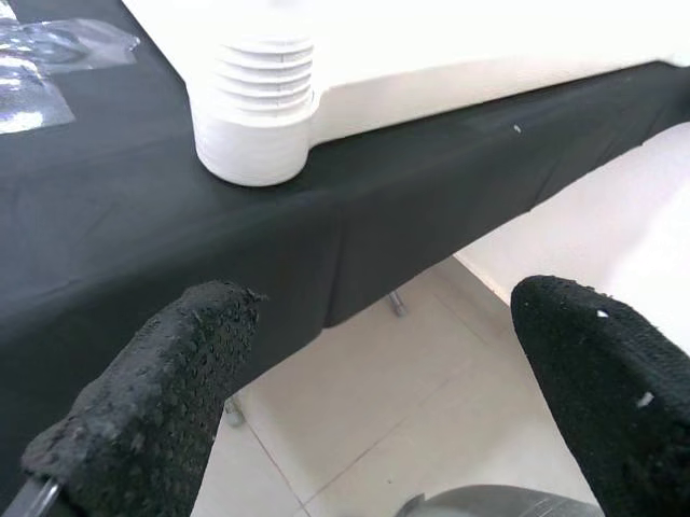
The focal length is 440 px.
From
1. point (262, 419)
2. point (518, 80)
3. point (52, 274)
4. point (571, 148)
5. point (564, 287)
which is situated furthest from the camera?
point (262, 419)

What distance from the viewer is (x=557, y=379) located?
0.083 metres

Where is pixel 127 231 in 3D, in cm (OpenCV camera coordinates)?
(-8.7, -1.1, 17.1)

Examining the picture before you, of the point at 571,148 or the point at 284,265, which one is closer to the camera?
the point at 284,265

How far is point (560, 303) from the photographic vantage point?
0.085 metres

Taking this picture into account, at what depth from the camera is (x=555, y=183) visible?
413mm

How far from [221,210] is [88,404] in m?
0.138

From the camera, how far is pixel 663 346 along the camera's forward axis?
0.068 metres

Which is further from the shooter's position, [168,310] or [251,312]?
[251,312]

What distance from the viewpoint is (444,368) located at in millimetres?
935

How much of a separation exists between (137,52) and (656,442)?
29.2cm

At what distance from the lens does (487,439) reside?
33.94 inches

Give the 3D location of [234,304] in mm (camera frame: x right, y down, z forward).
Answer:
(-24, 9, 89)

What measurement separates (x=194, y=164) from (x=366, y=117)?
0.090 m

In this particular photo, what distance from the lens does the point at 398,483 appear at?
2.601 feet

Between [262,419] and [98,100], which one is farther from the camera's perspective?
[262,419]

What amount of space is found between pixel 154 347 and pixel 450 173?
0.228 meters

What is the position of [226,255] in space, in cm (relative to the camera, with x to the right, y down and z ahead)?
(-5.2, -0.1, 18.4)

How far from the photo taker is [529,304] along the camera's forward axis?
0.311 ft

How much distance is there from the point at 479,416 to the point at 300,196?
816 mm

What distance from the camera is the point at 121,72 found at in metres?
0.237

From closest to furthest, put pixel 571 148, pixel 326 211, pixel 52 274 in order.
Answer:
pixel 52 274 → pixel 326 211 → pixel 571 148
